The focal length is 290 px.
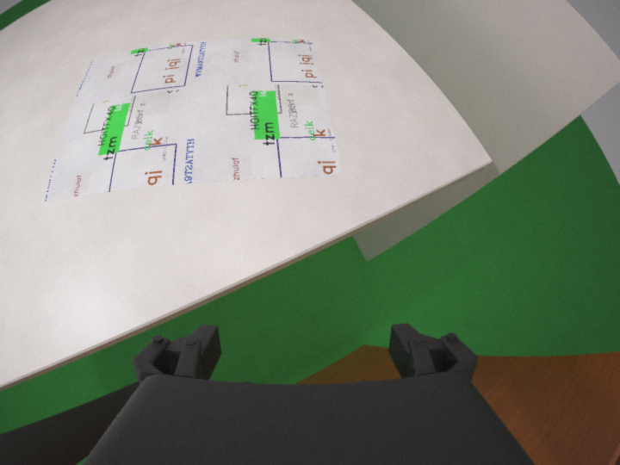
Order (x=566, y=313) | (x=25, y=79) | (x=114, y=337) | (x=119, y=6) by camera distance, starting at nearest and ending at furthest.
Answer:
(x=114, y=337), (x=25, y=79), (x=119, y=6), (x=566, y=313)

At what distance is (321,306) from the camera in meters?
1.134

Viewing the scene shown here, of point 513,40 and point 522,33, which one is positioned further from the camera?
point 513,40

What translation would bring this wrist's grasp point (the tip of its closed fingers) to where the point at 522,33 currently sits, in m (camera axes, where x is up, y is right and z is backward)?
(0.382, 0.357, -0.186)

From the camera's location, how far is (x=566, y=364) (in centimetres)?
26.8

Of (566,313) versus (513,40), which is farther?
(566,313)

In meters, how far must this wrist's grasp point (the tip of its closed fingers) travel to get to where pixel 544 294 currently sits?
1.973

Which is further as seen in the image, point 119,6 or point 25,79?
point 119,6

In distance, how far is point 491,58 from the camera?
0.392m

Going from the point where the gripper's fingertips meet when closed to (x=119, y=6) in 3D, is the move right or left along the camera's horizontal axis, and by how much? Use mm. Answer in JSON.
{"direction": "left", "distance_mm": 314}

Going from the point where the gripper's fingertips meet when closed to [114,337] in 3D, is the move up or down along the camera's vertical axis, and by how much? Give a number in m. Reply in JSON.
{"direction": "down", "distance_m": 0.033}

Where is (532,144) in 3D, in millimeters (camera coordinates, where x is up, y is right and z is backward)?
(159, 402, -399)

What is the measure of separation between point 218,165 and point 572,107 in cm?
52.2

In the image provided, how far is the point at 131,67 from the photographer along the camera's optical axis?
0.861 ft

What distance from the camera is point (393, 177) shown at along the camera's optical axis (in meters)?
0.272

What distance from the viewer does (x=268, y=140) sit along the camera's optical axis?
0.850ft

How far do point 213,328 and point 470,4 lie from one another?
0.624m

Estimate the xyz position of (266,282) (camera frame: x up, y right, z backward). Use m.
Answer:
(-0.199, -0.171, -1.123)

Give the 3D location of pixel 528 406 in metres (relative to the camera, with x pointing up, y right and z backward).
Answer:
(-0.228, 0.285, -0.254)

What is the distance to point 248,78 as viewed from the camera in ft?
0.921

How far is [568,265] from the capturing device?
4.951 feet

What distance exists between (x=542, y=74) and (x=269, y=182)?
1.565 feet

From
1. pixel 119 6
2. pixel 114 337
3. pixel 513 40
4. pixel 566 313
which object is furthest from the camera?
pixel 566 313

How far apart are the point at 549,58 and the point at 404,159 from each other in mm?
353

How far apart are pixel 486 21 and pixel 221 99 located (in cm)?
48.3

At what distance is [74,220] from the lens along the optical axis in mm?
201

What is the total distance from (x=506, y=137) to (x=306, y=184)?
0.448 meters
